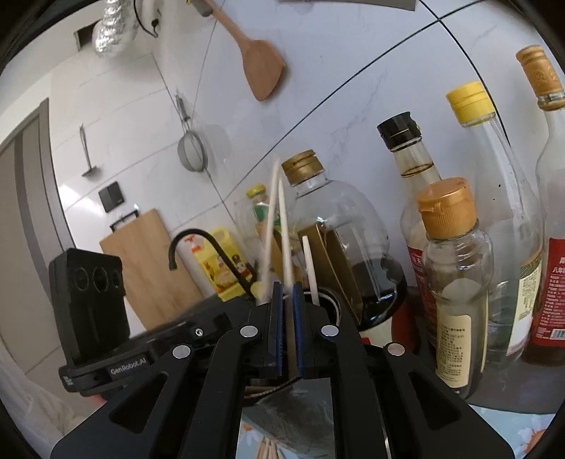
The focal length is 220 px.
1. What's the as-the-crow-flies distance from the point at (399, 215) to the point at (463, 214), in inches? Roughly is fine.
6 inches.
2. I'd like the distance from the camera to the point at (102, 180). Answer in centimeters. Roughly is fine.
58 centimeters.
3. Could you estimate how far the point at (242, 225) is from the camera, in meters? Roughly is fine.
0.73 meters.
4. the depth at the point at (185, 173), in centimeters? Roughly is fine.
73 centimeters.
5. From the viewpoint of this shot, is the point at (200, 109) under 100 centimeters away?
Yes.
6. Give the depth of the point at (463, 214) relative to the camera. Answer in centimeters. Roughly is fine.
8 centimeters.
